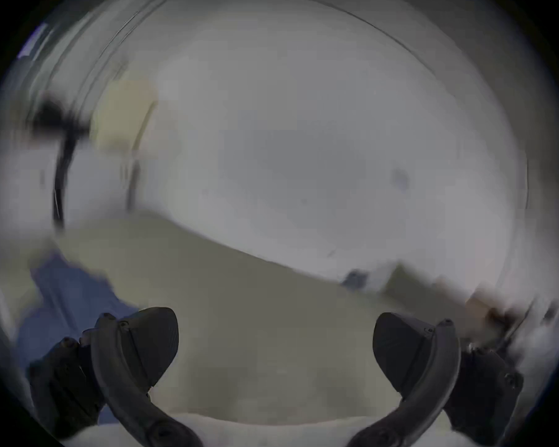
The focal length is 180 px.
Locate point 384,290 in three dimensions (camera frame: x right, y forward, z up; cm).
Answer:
(85.4, 119.6, -53.6)

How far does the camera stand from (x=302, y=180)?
1.141 m

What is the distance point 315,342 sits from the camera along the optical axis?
1.682 feet

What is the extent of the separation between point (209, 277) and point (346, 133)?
1.252m

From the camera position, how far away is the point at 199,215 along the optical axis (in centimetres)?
114.6

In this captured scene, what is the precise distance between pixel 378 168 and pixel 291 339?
124.5 centimetres

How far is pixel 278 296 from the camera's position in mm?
770

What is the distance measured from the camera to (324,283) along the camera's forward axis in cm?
107.9

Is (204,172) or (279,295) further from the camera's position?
(204,172)

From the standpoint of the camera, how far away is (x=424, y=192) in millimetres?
1191

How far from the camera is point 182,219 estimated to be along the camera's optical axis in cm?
114.5

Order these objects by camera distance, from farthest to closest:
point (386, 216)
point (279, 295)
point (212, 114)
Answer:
point (386, 216)
point (212, 114)
point (279, 295)

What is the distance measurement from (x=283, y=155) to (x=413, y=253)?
1390mm

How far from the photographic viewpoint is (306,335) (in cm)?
54.0

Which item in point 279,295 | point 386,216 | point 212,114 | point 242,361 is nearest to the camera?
point 242,361

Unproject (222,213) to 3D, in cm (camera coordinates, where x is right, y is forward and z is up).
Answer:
(-38.6, 115.3, 6.8)

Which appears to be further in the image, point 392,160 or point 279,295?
point 392,160

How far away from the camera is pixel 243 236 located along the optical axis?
46.58 inches

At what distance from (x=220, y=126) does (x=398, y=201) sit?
56.88 inches

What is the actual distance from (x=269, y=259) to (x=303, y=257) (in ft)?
0.780

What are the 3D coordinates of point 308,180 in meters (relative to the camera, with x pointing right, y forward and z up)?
(0.196, 1.142, 0.289)

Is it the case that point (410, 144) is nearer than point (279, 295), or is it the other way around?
point (279, 295)

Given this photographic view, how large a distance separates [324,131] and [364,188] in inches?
19.56
